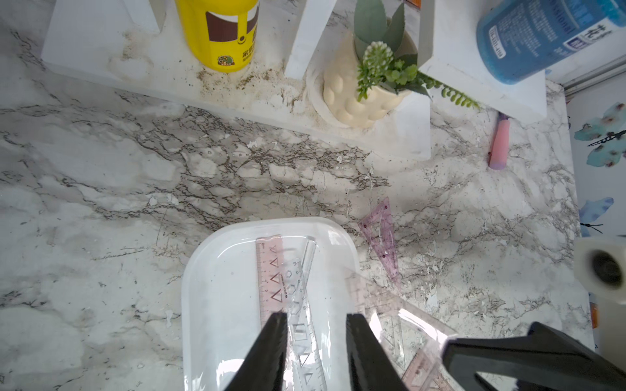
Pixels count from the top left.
Input: Which of point (220, 20) and point (325, 117) is at the greater distance from the camera?
Output: point (325, 117)
Input: how far away is point (204, 206) from the camera in this shot
Answer in millimetres. Leave out the unit.
Output: 246
Input: Nearer to camera: point (232, 146), or point (505, 159)?
Output: point (232, 146)
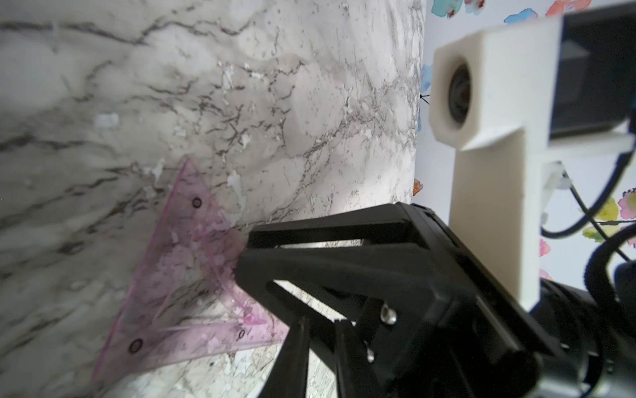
Input: Which of point (498, 341) and point (230, 355) is at the greater distance from the camera?
Output: point (230, 355)
Input: how far away is point (122, 274) from the camera in this shot
Answer in millimetres. Leave out the unit.
Output: 72
Input: Nearer to camera: point (304, 104), or point (349, 358)?
Output: point (349, 358)
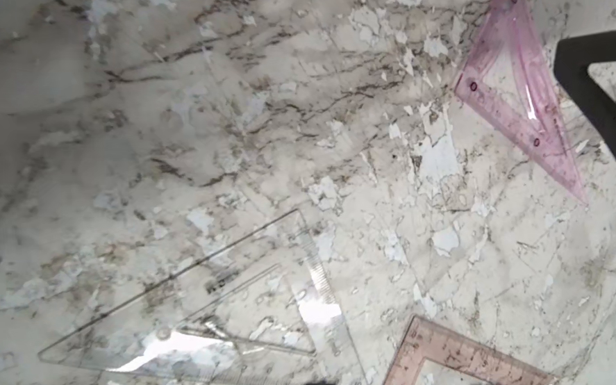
Input: Which of point (510, 7) and point (105, 63) is at the greater distance from the camera?
Output: point (510, 7)
Input: how far away is point (393, 135) from the camera in this shot
Answer in millimetres. Leave out the unit.
Output: 194
